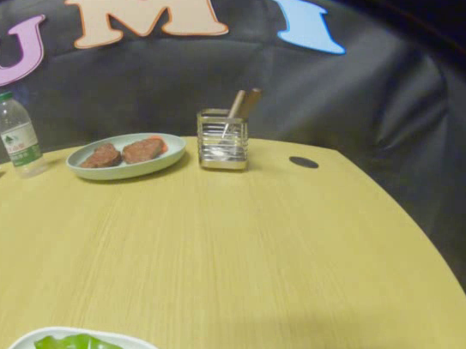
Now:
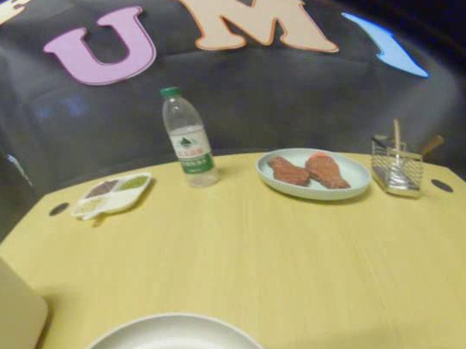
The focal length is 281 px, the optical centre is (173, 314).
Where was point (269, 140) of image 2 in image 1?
[128, 129]
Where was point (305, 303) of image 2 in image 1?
[8, 278]
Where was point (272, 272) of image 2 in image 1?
[6, 251]
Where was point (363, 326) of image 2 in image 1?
[45, 299]
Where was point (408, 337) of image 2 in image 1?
[91, 313]
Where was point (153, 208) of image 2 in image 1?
out of view
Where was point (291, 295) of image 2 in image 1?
[4, 271]
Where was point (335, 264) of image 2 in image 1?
[64, 240]
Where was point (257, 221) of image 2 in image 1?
[34, 206]
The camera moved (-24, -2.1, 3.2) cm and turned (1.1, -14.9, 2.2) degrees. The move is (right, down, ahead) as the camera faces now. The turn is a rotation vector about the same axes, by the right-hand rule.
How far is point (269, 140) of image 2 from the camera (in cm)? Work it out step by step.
In image 1: (128, 129)
Lens distortion: too large to triangulate
Estimated depth: about 57.9 cm
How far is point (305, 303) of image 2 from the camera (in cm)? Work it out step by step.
In image 1: (8, 278)
Lens distortion: too large to triangulate
Estimated depth: about 26.8 cm
